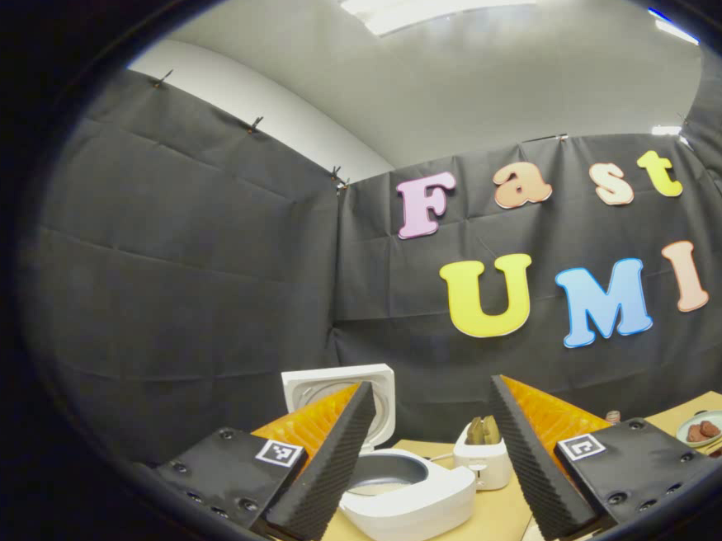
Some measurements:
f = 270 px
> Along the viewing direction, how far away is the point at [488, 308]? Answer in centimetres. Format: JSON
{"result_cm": 85.7}
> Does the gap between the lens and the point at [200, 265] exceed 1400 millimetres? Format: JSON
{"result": false}
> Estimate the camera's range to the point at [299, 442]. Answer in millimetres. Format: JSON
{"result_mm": 85}
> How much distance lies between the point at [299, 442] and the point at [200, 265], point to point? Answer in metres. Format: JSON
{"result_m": 0.903}
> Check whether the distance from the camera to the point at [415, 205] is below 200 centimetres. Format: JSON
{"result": true}
